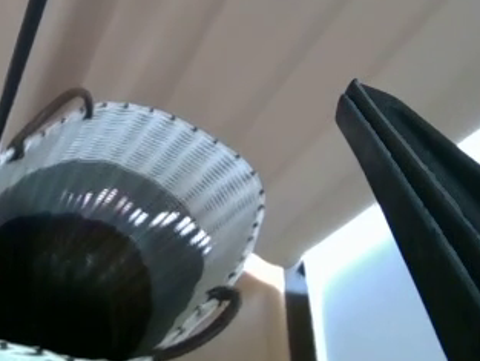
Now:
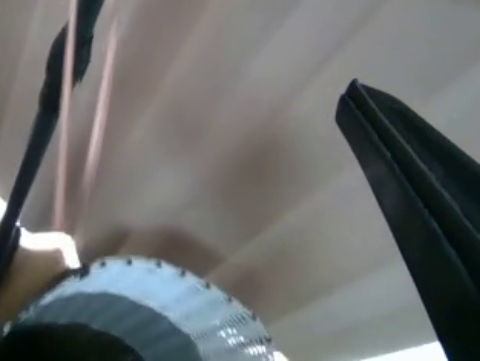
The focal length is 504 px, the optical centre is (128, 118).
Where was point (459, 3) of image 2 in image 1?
out of view
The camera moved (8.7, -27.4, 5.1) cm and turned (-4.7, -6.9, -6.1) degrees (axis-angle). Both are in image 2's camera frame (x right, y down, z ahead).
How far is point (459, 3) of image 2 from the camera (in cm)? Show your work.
Match in image 1: out of view, so can't triangulate
Depth ≈ 51.6 cm
